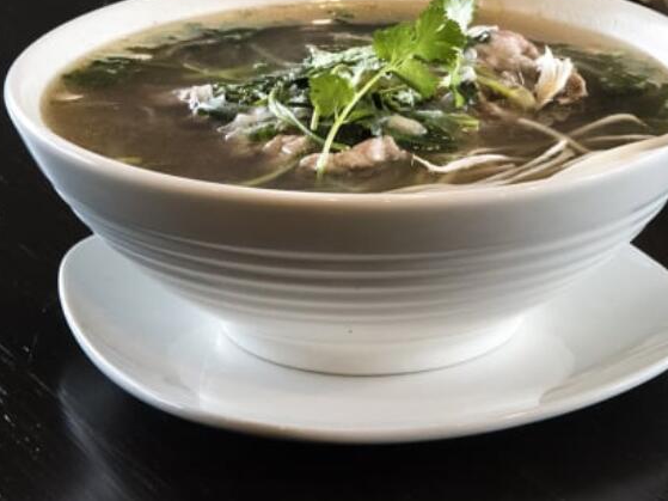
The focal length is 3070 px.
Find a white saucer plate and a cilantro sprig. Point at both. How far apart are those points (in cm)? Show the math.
White saucer plate: pixel (381, 409), depth ~ 87.0 cm
Cilantro sprig: pixel (397, 67), depth ~ 91.9 cm
Gap in the image plane ~ 9.6 cm
Depth gap = 91.9 - 87.0 = 4.9 cm
Straight-line distance = sqrt(gap in the image plane**2 + depth gap**2) = sqrt(9.6**2 + 4.9**2) = 10.8 cm
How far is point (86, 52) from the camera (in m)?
0.963
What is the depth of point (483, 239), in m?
0.838
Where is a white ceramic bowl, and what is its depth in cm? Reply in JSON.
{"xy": [368, 239], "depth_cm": 83.0}
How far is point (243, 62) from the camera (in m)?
0.976
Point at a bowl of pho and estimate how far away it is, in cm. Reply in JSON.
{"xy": [368, 151], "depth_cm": 88.8}
